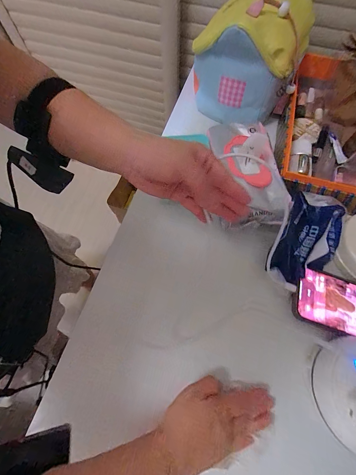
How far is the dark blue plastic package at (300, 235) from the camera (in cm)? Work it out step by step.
Endpoints: (328, 196), (287, 288)
True size ≈ 15.4 cm
Apparent size = sqrt((328 - 287)^2 + (288 - 196)^2) = 101 px
Focal length ≈ 240 px
Distance from the camera = focal length * true size / apparent size = 240 * 15.4 / 101 = 36.6 cm
